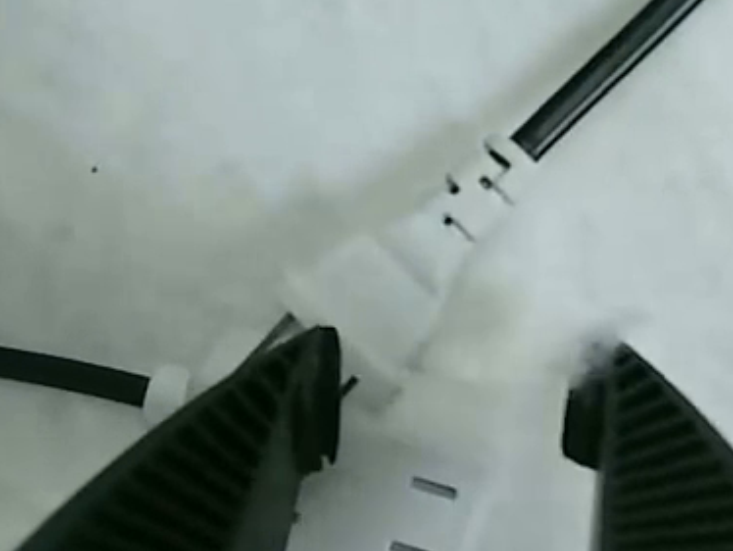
point (314, 365) depth value:
12.4 centimetres
the white outlet socket located at (410, 516) z distance from camera:
13.2 centimetres
nearest to cam (point (647, 375)|point (465, 422)):
point (647, 375)
spatial distance the white outlet socket located at (410, 516) to the white plug located at (394, 299):
3.2 centimetres
Euclidean point (647, 375)–point (326, 234):
5.2 centimetres
direct distance point (469, 402)–point (314, 365):
3.3 centimetres
